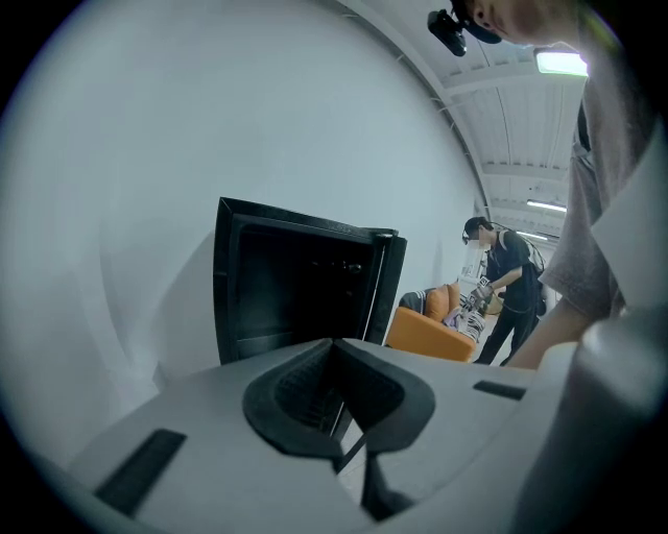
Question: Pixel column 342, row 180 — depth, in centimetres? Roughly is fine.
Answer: around 72 cm

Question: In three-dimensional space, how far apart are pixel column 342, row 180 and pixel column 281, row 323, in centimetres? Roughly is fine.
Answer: around 72 cm

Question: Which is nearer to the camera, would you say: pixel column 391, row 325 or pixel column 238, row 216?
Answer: pixel column 238, row 216

